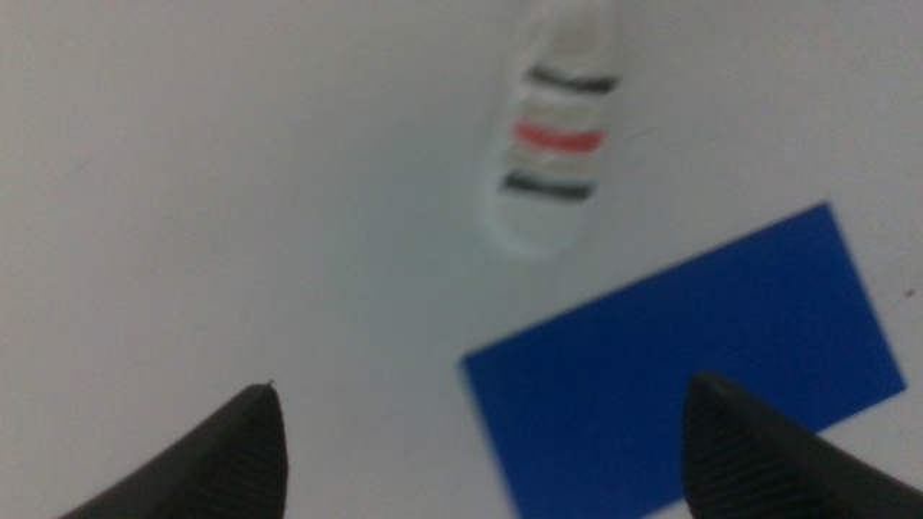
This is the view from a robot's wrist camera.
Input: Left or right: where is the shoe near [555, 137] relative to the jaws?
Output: right
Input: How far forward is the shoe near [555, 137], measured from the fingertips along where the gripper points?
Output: 0.209 meters
